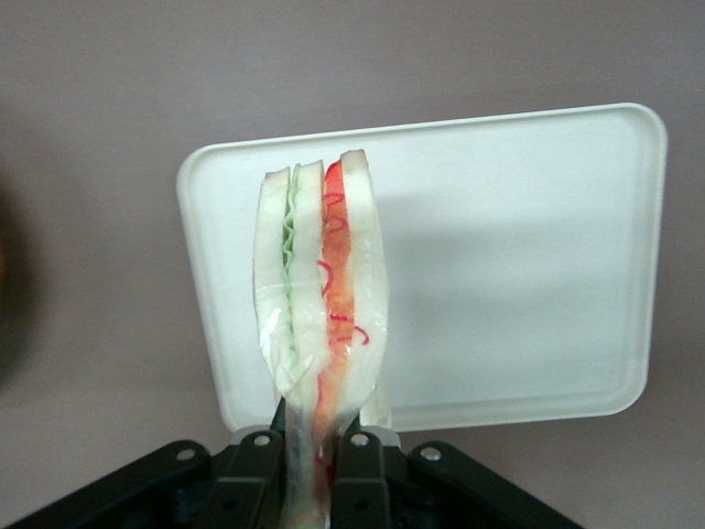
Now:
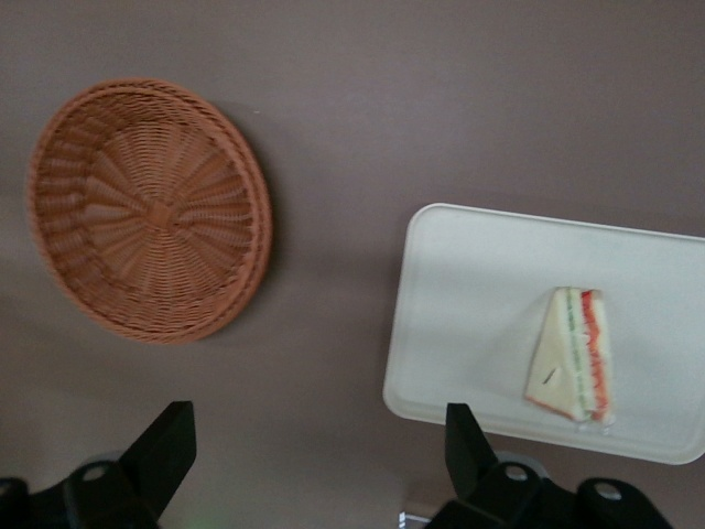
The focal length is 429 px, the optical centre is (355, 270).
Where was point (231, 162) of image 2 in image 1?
out of view
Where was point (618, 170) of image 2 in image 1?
[437, 41]
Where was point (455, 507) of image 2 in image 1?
on the gripper
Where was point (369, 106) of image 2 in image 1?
[76, 30]
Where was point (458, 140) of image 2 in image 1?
[213, 51]
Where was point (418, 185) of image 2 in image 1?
[180, 129]
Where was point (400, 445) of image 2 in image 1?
hidden
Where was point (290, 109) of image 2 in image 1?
out of view
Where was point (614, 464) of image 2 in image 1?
[542, 432]
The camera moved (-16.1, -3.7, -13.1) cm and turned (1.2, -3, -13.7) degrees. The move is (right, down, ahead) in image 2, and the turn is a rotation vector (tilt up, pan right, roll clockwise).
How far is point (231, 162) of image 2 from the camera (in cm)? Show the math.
In image 1: out of view, so can't triangulate
Estimated depth ≈ 48.2 cm
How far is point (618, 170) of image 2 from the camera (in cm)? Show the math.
In image 1: (437, 41)
Lens distortion: small
With the camera's turn undone = (437, 41) rotated by (-1.2, 3, 13.7) degrees = (511, 78)
Shift in x = 511 − 618 = -107 px
Pixels from centre = 511 − 355 = 156 px
Depth = (focal length × move right − pixels from centre × move ahead) / shift = (429 × (-16.1) − 156 × (-13.1)) / (-107) = (-6906.9 − (-2043.6)) / (-107) = -4863.3 / (-107) = 45.5 cm
